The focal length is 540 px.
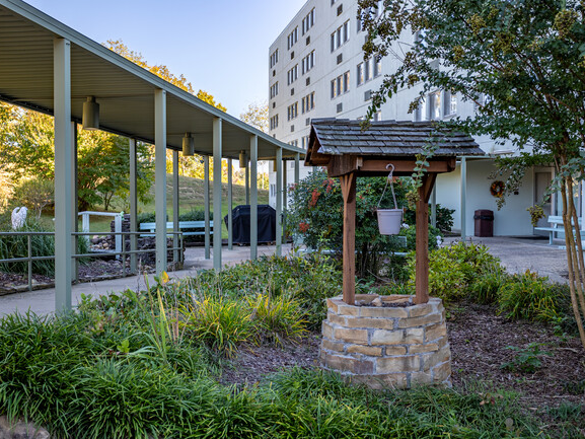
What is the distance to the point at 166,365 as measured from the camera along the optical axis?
388 cm

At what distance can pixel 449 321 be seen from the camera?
6.49 m

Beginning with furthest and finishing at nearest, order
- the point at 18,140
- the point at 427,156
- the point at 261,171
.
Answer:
the point at 261,171 → the point at 18,140 → the point at 427,156

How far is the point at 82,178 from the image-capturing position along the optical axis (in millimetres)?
20522

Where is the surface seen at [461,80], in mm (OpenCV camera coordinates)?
(1487, -1220, 4703)

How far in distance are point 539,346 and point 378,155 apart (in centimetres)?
266

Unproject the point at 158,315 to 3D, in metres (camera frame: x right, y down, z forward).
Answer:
(-1.22, 0.88, 4.92)

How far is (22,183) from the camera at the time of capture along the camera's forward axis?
21143 millimetres

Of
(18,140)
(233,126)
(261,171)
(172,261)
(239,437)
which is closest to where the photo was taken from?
(239,437)

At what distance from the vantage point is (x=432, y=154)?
4.25m

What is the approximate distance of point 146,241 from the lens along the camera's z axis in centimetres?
1406

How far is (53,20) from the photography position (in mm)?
4761

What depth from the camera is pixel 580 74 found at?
12.5 feet

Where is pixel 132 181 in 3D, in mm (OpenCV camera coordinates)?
(-3009, -705, 10126)

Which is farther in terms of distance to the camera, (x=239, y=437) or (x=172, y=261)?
(x=172, y=261)

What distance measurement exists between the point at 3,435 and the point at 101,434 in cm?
62

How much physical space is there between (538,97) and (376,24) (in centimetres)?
143

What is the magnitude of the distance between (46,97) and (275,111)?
34628 mm

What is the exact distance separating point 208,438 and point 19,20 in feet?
12.4

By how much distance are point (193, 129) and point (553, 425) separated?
845cm

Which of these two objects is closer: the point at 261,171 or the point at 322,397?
the point at 322,397

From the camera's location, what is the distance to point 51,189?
20990 mm
